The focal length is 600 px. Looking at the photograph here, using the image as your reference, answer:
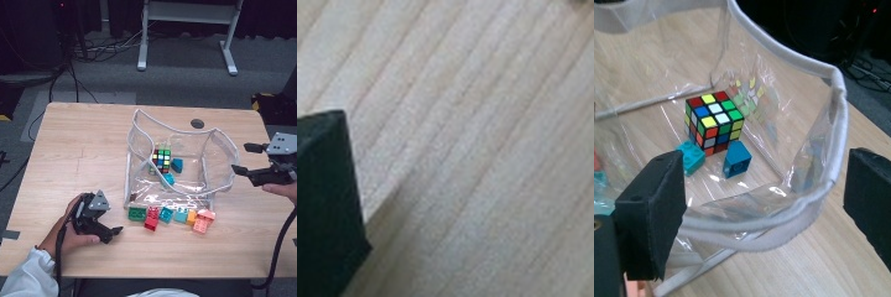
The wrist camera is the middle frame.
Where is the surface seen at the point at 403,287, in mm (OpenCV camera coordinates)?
(-6, 22, 97)

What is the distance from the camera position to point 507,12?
0.114 metres

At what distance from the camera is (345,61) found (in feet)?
0.383

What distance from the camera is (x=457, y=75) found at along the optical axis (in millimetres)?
111

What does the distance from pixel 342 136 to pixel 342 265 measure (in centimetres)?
1.7

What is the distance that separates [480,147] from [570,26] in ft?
0.095

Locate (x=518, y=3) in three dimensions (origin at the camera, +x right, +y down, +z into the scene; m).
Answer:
(0.014, -0.028, 0.114)

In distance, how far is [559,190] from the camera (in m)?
0.098

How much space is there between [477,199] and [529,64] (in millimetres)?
27

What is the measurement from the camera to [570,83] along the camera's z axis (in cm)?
10.5

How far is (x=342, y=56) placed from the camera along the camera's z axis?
0.386ft

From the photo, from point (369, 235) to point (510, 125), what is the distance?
2.9 cm

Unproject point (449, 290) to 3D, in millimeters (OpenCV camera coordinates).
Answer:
(1, 22, 95)

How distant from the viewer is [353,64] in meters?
0.116

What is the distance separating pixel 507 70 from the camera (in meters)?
0.109

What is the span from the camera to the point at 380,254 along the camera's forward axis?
100 millimetres

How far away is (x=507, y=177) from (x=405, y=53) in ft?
0.103
